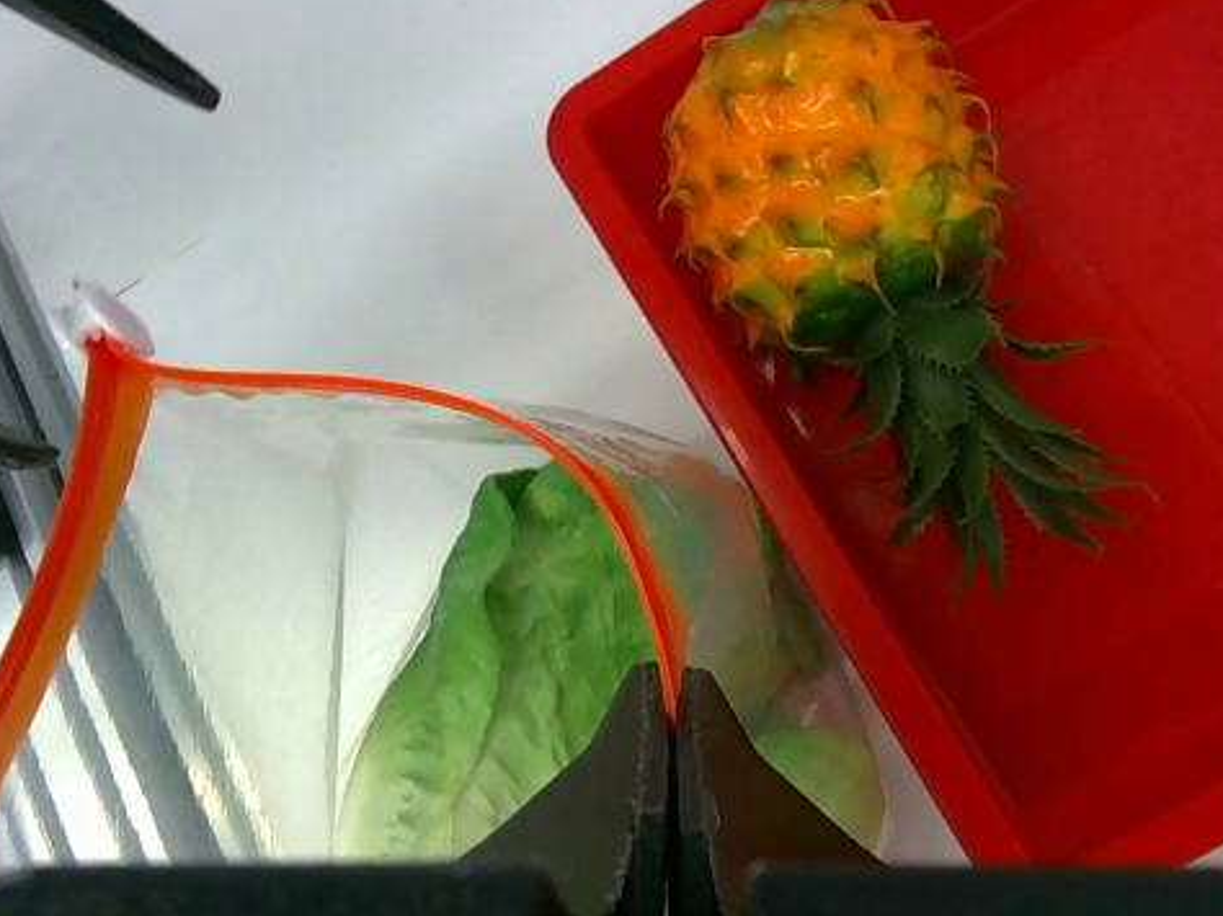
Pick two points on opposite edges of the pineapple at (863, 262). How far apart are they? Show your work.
True size ≈ 17.5 cm
Endpoints: (766, 9), (979, 563)
Apparent size = sqrt((979 - 766)^2 + (563 - 9)^2) = 594 px
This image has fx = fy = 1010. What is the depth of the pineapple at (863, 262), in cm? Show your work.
Depth = focal length * true size / apparent size = 1010 * 17.5 / 594 = 29.8 cm
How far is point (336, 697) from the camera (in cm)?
39.3
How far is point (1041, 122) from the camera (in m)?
0.369
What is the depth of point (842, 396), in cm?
34.4
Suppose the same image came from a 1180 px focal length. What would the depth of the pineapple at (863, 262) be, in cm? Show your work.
Depth = focal length * true size / apparent size = 1180 * 17.5 / 594 = 34.8 cm
